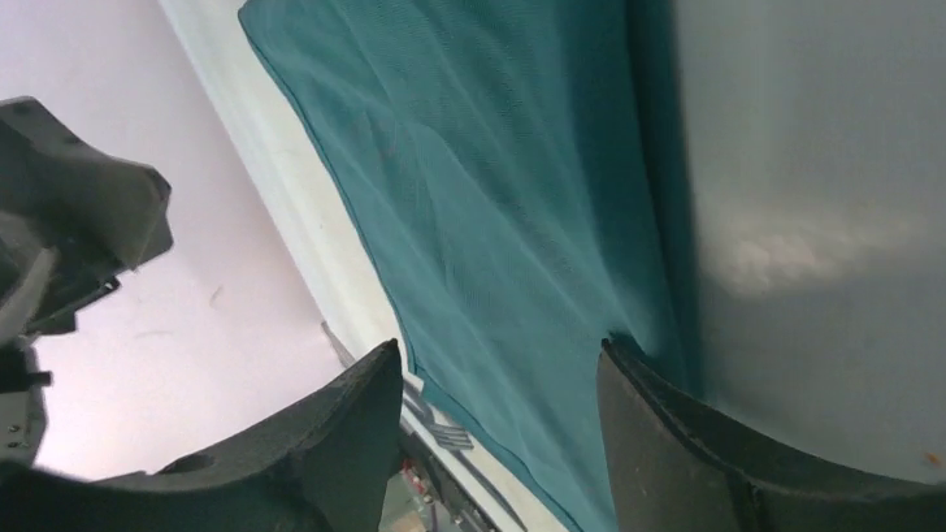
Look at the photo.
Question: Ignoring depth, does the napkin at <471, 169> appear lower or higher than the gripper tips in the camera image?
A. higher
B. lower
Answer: A

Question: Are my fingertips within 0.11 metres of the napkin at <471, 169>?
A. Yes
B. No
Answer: A

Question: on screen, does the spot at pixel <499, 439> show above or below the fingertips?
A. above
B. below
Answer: B

